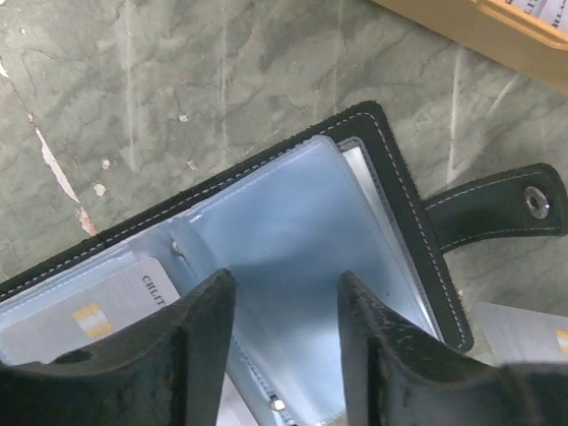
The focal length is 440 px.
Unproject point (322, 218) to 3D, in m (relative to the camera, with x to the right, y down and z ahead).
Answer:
(0.013, 0.002, 0.142)

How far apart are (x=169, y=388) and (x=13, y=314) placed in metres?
0.10

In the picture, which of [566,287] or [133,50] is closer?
[133,50]

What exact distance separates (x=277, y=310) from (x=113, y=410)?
10.0 centimetres

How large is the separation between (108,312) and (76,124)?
6.0 centimetres

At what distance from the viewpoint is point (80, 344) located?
0.471 ft

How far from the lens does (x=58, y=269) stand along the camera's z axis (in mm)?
148

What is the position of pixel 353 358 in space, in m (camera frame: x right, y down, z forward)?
(0.015, 0.031, 0.093)

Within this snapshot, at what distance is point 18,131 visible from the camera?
0.14 meters

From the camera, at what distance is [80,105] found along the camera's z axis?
5.42 inches

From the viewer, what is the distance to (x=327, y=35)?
0.14 meters

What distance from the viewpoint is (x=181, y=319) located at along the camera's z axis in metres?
0.10

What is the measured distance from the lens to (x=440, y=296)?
162 mm

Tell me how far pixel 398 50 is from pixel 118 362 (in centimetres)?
12.0

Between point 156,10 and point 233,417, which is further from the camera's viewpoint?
point 233,417

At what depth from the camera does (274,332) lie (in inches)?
5.98

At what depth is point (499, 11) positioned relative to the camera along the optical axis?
0.10m

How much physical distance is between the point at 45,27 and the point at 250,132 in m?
0.07

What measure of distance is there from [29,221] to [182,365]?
95 millimetres

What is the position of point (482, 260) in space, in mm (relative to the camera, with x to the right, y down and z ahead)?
(75, 18, 162)
